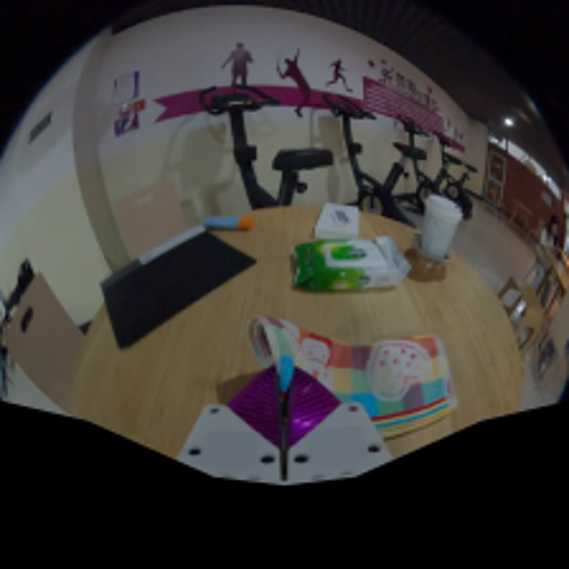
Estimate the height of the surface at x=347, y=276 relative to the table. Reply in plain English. Relative to the table, the height of the surface at x=347, y=276 is 28mm.
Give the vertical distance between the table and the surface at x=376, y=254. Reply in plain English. The surface at x=376, y=254 is 43mm above the table.
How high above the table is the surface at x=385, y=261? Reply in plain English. Relative to the table, the height of the surface at x=385, y=261 is 41mm.
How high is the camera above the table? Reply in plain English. The camera is 265mm above the table.
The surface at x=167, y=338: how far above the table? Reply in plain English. Relative to the table, the height of the surface at x=167, y=338 is 0mm.
